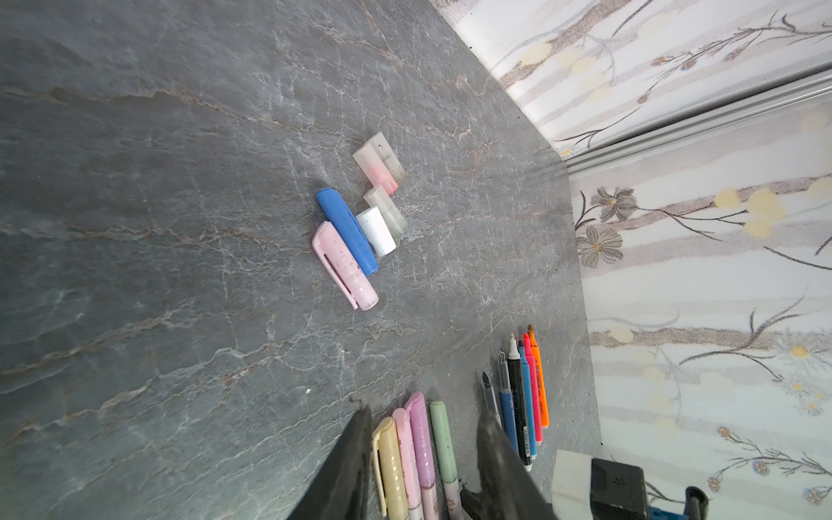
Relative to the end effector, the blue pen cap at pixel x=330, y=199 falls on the left.
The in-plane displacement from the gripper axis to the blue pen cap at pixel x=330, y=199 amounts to 5.5 cm to the left and 3.8 cm up.
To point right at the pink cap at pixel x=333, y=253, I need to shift 5.2 cm to the left and 1.2 cm up.
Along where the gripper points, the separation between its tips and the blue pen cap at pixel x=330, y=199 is 10.8 cm.
